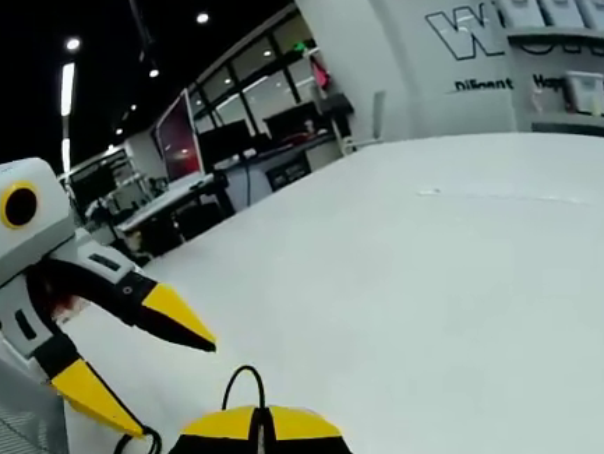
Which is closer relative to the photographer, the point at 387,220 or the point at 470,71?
the point at 387,220

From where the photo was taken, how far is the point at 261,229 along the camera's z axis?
1.816 ft

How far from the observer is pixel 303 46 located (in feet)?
10.812

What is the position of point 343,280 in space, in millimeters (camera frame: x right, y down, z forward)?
(44, 54, 301)

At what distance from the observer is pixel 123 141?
4.447 m

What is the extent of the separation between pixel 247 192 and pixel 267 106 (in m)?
2.437

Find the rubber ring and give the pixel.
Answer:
(242, 372)

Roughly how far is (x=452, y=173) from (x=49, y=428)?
0.735m

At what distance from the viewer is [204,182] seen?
0.709 metres

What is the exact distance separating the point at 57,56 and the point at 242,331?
10.773 feet

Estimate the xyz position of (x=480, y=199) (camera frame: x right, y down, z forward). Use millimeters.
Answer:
(269, -48, 384)

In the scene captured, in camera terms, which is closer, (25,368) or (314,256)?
(25,368)

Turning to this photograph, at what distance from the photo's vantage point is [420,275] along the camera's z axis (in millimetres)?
265

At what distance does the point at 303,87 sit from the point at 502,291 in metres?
3.841

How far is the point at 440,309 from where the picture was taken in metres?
0.214

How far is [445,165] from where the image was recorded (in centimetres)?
59.3

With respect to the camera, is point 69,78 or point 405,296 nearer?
point 405,296

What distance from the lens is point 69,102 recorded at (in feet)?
8.592
